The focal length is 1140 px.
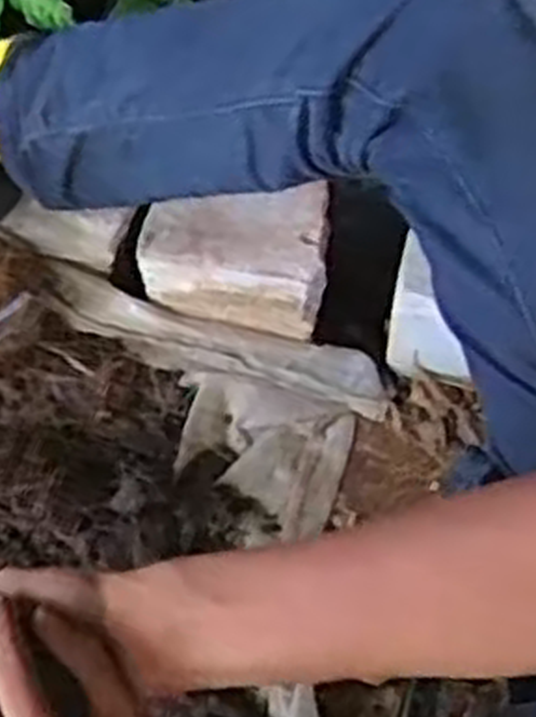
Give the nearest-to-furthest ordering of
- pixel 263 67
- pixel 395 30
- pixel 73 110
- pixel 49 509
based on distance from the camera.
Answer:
pixel 395 30, pixel 263 67, pixel 73 110, pixel 49 509

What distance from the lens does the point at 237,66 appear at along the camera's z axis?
664mm

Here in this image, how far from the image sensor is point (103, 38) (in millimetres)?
751

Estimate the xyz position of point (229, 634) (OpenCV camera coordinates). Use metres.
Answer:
(-0.017, 0.123, 0.524)

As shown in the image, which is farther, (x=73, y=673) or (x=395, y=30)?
(x=395, y=30)

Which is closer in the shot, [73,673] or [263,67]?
[73,673]

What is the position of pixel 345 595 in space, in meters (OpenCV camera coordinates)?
(0.033, 0.102, 0.506)

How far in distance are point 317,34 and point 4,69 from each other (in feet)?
0.924

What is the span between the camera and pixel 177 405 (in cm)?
93.2

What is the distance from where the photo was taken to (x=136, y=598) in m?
0.535

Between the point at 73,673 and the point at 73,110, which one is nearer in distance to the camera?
the point at 73,673

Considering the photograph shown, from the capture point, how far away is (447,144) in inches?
21.97

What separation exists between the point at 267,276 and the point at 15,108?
0.723 ft

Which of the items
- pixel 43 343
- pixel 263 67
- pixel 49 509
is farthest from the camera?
pixel 43 343

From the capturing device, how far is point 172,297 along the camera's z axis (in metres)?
0.900

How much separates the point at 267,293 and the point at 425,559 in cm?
40.0

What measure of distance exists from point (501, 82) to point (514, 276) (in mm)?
93

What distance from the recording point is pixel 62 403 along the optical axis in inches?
36.13

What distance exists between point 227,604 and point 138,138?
33.6 cm

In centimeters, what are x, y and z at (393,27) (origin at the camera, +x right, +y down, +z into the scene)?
(6.6, -17.4, 58.7)

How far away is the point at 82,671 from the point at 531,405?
0.794ft

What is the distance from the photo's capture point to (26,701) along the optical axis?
485 millimetres

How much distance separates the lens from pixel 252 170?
68.8 centimetres
